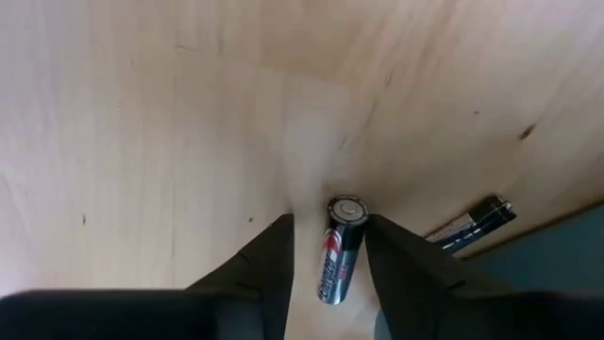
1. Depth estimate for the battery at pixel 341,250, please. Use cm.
It's roughly 10.9 centimeters from the lens.
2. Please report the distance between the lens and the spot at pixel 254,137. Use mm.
The camera is 88 millimeters from the spot at pixel 254,137.
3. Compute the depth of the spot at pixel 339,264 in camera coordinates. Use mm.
Its depth is about 113 millimeters.
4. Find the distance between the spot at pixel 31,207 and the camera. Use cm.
The depth is 9.6 centimeters.
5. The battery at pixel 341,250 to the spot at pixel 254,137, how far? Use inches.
~2.0 inches
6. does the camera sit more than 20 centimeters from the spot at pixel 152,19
no
